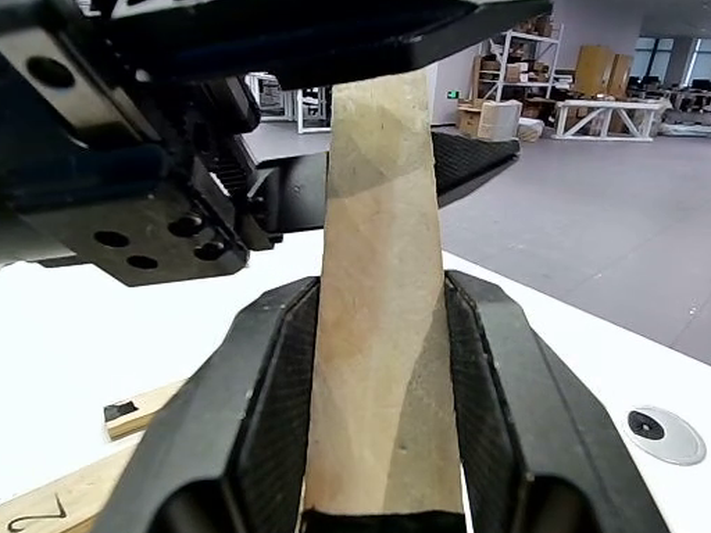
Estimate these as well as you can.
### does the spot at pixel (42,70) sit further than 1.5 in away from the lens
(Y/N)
Y

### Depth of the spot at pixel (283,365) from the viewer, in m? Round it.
Roughly 0.07 m

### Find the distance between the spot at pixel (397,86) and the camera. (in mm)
Roughly 120 mm

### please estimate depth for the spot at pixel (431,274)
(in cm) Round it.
Roughly 9 cm

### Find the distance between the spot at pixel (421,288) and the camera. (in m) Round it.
Roughly 0.09 m

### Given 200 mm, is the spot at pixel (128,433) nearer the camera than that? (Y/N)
N

